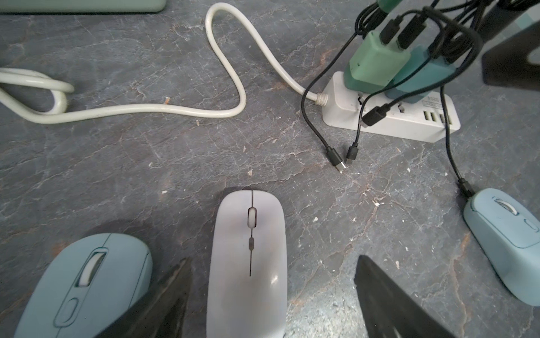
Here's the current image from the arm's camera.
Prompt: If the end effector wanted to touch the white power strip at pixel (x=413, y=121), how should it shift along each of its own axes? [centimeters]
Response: right 15.4 centimeters, then up 3.4 centimeters, then forward 14.1 centimeters

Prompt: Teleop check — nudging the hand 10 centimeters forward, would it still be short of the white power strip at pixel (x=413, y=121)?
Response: yes

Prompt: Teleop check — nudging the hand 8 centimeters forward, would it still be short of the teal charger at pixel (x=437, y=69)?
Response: yes

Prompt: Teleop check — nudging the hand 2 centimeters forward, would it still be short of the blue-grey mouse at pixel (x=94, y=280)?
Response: no

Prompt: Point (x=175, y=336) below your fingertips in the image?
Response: yes

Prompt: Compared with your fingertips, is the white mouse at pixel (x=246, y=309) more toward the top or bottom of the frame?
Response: bottom

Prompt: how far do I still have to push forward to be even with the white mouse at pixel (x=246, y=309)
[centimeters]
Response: 0.8 centimeters

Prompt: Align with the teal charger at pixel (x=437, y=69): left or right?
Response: right

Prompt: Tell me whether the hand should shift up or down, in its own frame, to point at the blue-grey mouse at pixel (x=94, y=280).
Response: down

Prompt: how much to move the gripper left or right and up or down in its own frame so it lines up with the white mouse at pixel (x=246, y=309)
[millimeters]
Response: left 17 millimeters, then down 48 millimeters

